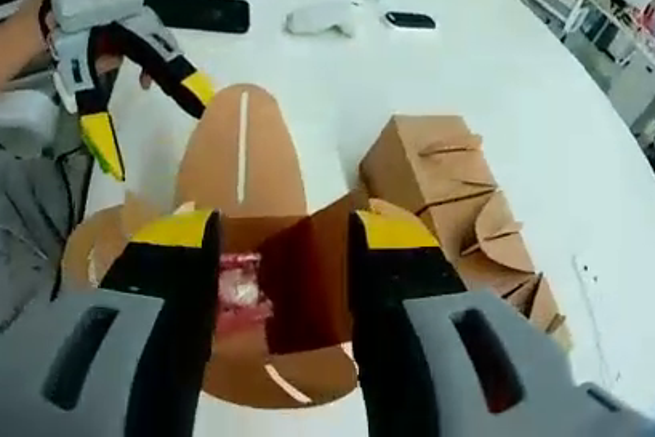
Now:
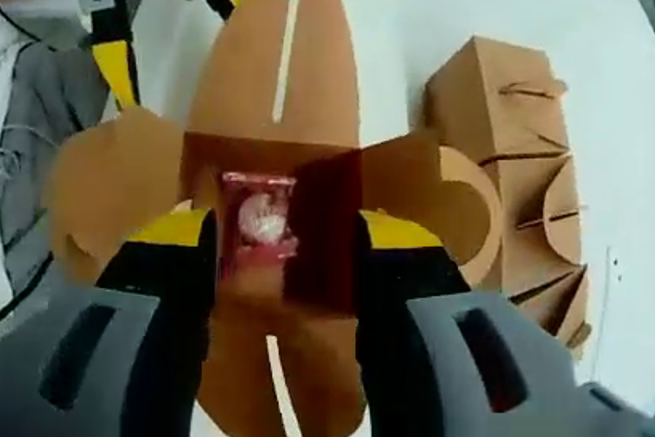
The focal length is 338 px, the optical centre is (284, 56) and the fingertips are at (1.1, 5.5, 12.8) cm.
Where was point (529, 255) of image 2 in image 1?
[479, 275]
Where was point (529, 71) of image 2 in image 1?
[446, 133]
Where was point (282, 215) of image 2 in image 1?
[255, 282]
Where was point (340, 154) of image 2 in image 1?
[294, 223]
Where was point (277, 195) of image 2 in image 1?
[248, 268]
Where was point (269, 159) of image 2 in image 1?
[237, 235]
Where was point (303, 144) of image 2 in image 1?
[264, 218]
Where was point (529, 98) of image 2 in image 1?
[448, 155]
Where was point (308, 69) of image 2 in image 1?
[259, 159]
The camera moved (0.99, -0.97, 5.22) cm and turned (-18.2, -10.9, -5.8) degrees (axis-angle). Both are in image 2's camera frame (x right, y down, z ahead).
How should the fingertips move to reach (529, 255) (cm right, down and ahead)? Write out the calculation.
Same point in image 1: (479, 275)
Lens distortion: too large to triangulate
Depth by eye ≈ 14.8 cm
Right of the camera ≈ 16.1 cm
Down from the camera ≈ 13.0 cm
Offset = (right, down, depth) − fingertips = (16.1, 13.0, 14.8) − (1.1, 5.5, 12.8) = (15.0, 7.5, 2.0) cm
Between the fingers? no
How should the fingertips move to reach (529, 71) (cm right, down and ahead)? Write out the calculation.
Same point in image 1: (446, 133)
Lens distortion: too large to triangulate
Depth by eye ≈ 22.3 cm
Right of the camera ≈ 20.0 cm
Down from the camera ≈ 1.2 cm
Offset = (right, down, depth) − fingertips = (20.0, 1.2, 22.3) − (1.1, 5.5, 12.8) = (18.9, -4.3, 9.5) cm
Between the fingers? no
